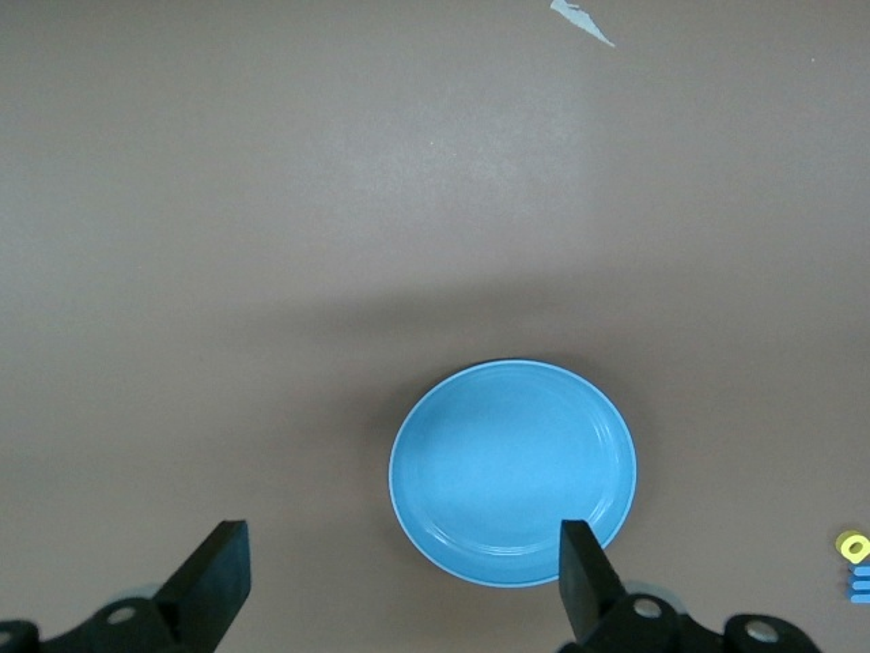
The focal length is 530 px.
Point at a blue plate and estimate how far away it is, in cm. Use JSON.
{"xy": [514, 448], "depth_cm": 43.4}
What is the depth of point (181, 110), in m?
0.390
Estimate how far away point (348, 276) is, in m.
0.413
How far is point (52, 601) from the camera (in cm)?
47.3
